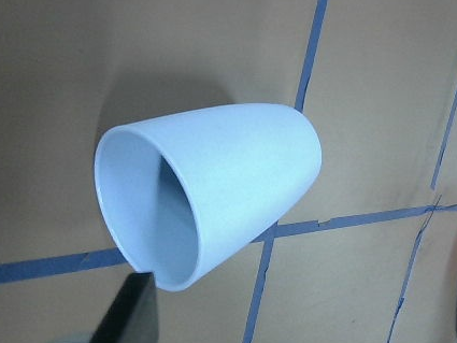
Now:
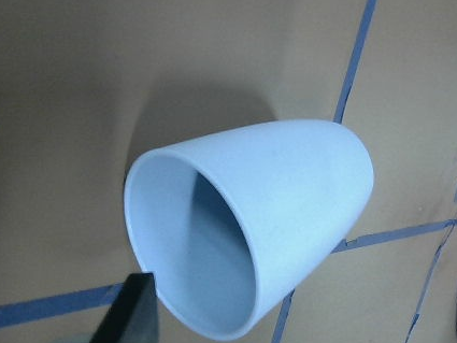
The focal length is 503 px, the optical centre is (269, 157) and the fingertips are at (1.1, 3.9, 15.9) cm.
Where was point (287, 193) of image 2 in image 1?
[234, 165]
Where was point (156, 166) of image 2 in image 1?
[119, 141]
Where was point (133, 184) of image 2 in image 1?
[101, 158]
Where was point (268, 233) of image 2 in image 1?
[212, 201]
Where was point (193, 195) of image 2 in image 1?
[156, 169]
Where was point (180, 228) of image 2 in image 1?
[146, 200]
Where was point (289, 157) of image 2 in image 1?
[238, 133]
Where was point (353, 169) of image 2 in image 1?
[300, 148]
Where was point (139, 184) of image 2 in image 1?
[105, 158]
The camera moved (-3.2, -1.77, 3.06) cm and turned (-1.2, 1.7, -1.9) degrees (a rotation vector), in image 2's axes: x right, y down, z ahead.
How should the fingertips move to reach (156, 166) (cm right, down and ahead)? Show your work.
In image 1: (119, 141)
Lens distortion: small
With the camera's turn undone = (119, 141) rotated by (1.2, -1.7, 1.9) degrees = (103, 125)
Parallax in x = 103 - 156 = -53 px
Pixels from centre = 103 - 269 = -166 px
Depth = (focal length * move right - pixels from centre * move ahead) / parallax = (503 * (-3.2) - (-166) * 3.06) / (-53) = (-1609.6 - (-507.96)) / (-53) = -1101.64 / (-53) = 20.8 cm
Right of the camera = (x - centre x) * depth / focal length = (156 - 269) * 20.8 / 503 = -4.7 cm
Down from the camera = (y - centre y) * depth / focal length = (166 - 157) * 20.8 / 503 = 0.4 cm
Offset = (right, down, depth) - fingertips = (-4.7, 0.4, 20.8) - (1.1, 3.9, 15.9) = (-5.8, -3.5, 4.9) cm
If I closed now, would that point be between the fingertips? no
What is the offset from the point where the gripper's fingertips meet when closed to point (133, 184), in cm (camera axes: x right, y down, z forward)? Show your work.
In image 1: (101, 158)
Lens distortion: small
With the camera's turn undone = (101, 158) rotated by (1.2, -1.7, 1.9) degrees = (84, 142)
Parallax in x = 84 - 133 = -49 px
Pixels from centre = 84 - 269 = -185 px
Depth = (focal length * move right - pixels from centre * move ahead) / parallax = (503 * (-3.2) - (-185) * 3.06) / (-49) = (-1609.6 - (-566.1)) / (-49) = -1043.5 / (-49) = 21.3 cm
Right of the camera = (x - centre x) * depth / focal length = (133 - 269) * 21.3 / 503 = -5.8 cm
Down from the camera = (y - centre y) * depth / focal length = (184 - 157) * 21.3 / 503 = 1.1 cm
Offset = (right, down, depth) - fingertips = (-5.8, 1.1, 21.3) - (1.1, 3.9, 15.9) = (-6.9, -2.8, 5.4) cm
If I closed now, would that point be between the fingertips? no
